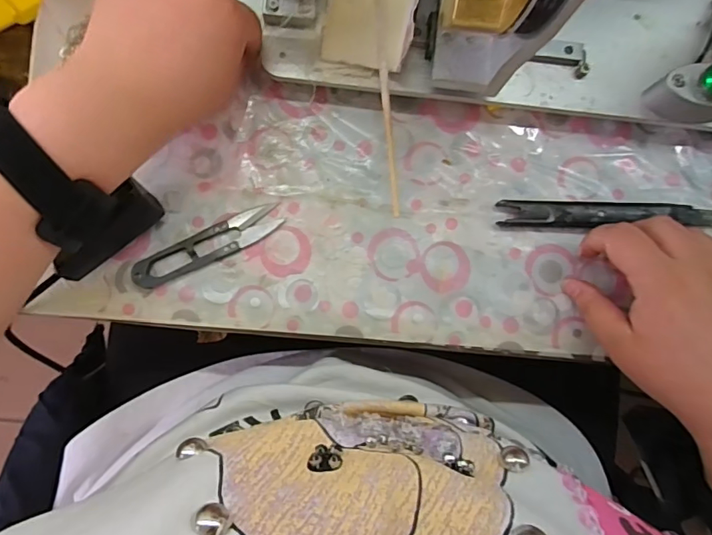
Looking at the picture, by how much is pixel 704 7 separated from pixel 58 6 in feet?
1.416

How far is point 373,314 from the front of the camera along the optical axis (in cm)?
32.1

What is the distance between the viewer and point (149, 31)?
9.23 inches

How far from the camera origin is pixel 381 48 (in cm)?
30.8

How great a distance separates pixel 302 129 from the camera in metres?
0.330

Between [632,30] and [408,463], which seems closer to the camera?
[408,463]

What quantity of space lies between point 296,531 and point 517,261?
0.744 feet

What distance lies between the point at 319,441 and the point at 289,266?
0.131 meters

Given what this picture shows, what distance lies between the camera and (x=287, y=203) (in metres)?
0.327

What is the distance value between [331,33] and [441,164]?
0.112 metres

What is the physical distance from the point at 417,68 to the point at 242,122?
123 mm

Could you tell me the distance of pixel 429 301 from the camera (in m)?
0.324

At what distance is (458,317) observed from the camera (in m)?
0.327

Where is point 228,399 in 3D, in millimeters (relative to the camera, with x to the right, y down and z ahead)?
(-82, 84, 305)

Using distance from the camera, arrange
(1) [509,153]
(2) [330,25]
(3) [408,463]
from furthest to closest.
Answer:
(1) [509,153]
(2) [330,25]
(3) [408,463]

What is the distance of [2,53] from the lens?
1.045 ft

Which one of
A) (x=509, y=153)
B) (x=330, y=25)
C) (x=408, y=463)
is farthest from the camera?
(x=509, y=153)

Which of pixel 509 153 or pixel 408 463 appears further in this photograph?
pixel 509 153

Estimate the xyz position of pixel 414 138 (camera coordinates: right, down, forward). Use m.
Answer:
(0.039, -0.090, 0.338)

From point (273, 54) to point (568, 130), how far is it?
0.687 feet

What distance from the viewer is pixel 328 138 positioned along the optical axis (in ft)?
1.088

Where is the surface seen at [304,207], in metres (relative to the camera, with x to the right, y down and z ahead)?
(-0.037, -0.041, 0.329)
